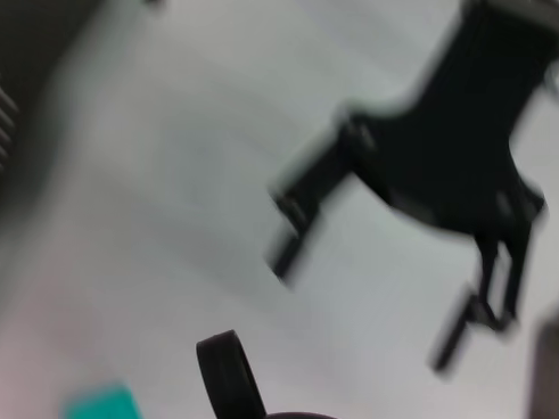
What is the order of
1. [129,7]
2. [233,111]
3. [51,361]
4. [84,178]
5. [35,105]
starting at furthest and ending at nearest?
1. [233,111]
2. [84,178]
3. [51,361]
4. [35,105]
5. [129,7]

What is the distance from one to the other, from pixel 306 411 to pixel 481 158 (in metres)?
0.177

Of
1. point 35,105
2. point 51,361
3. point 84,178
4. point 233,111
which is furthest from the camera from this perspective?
point 233,111

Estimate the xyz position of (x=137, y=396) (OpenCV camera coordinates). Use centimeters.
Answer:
(-7.3, 9.6, 35.8)

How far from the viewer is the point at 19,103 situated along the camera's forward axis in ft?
0.922

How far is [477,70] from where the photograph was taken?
0.319 m

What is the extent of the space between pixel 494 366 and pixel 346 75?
0.251m

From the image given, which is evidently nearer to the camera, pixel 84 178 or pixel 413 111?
pixel 413 111

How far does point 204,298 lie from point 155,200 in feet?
0.224

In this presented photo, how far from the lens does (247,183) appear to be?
0.462 meters

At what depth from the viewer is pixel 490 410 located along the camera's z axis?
45.6 cm

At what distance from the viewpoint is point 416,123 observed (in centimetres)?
31.5

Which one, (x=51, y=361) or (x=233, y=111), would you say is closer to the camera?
(x=51, y=361)

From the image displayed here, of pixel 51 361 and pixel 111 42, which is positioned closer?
pixel 111 42

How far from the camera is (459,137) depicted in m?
0.313

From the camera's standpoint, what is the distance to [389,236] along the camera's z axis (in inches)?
19.57

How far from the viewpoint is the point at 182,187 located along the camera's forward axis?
0.436 meters

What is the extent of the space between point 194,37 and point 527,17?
261 mm

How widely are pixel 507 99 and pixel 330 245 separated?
18.2cm

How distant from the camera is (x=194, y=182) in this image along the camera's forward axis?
1.451 feet

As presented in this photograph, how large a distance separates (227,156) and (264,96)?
71 mm

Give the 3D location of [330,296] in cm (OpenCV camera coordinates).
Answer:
(3.3, 5.6, 44.6)

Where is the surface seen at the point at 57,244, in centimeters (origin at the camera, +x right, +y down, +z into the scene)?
(-12.1, 1.9, 38.0)
